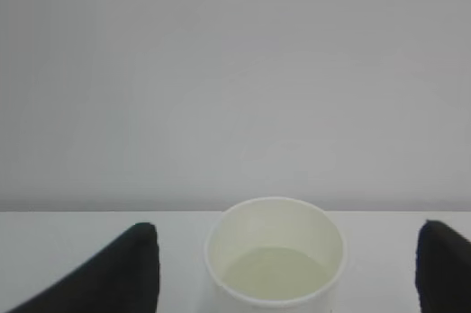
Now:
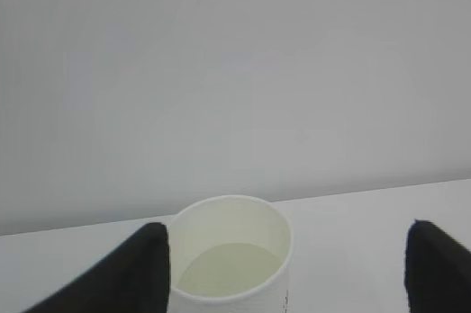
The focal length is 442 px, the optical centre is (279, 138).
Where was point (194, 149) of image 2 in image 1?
[241, 148]
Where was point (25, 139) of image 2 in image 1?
[82, 120]
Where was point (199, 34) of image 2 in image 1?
[262, 33]
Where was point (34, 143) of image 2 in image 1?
[90, 124]
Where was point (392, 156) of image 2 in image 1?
[444, 177]
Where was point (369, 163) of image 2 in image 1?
[419, 182]
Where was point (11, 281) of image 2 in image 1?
[52, 256]
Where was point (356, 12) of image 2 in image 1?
[425, 24]
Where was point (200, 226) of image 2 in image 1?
[248, 225]
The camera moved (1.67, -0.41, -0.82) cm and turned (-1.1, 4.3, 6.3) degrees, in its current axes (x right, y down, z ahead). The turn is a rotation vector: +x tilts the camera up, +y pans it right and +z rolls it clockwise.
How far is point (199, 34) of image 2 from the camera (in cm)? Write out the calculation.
Same point in image 1: (262, 33)
Lens distortion: small
Corrected for the turn = (262, 33) rotated by (1.1, -4.3, -6.3) degrees = (216, 28)
Parallax in x = 216 - 199 = 17 px
Pixels from centre = 216 - 279 = -63 px
Depth = (focal length · move right - pixels from centre · move ahead) / parallax = (442 · 1.67 - (-63) · (-0.82)) / 17 = (738.14 - 51.66) / 17 = 686.48 / 17 = 40.4 cm
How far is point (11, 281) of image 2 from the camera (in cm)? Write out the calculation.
Same point in image 1: (52, 256)
Lens distortion: small
Corrected for the turn = (52, 256) rotated by (1.1, -4.3, -6.3) degrees = (24, 279)
Parallax in x = 24 - 11 = 13 px
Pixels from centre = 24 - 279 = -255 px
Depth = (focal length · move right - pixels from centre · move ahead) / parallax = (442 · 1.67 - (-255) · (-0.82)) / 13 = (738.14 - 209.1) / 13 = 529.04 / 13 = 40.7 cm
